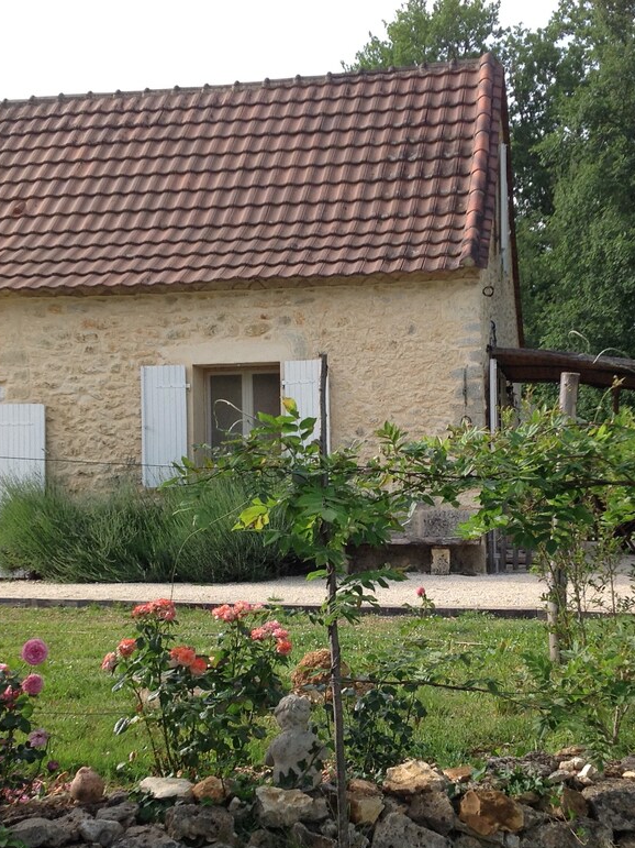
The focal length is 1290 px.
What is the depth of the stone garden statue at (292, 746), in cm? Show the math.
Edges: (305, 696), (288, 787)
Real size ≈ 28.8 cm
Apparent size = √((305 - 288)² + (787 - 696)²) = 93 px
Distance = focal length · real size / apparent size = 1290 · 28.8 / 93 = 399.5 cm
